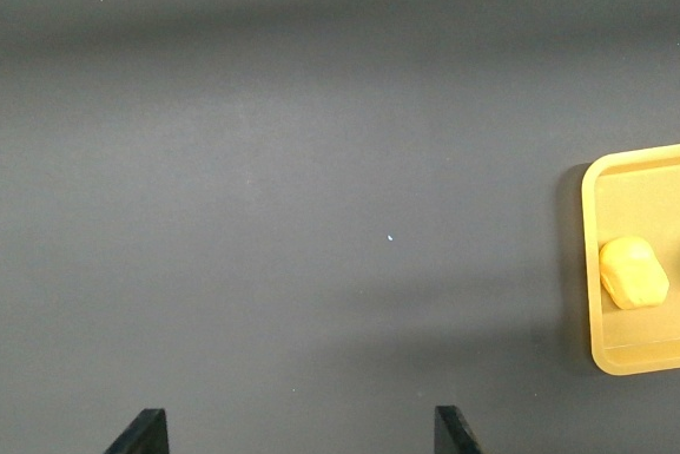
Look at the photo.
the potato camera depth:
51 centimeters
the potato length:
8 centimeters
